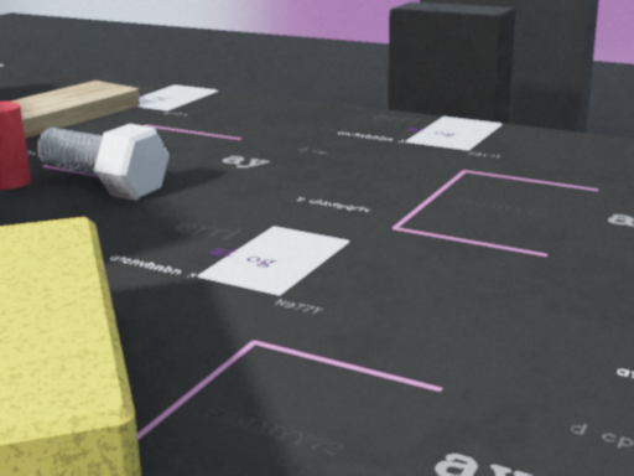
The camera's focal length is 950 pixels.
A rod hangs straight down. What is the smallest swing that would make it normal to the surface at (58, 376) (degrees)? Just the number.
0
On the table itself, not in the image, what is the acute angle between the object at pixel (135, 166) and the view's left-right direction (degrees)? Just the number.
31
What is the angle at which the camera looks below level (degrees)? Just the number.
22
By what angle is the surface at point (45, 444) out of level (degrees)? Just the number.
89
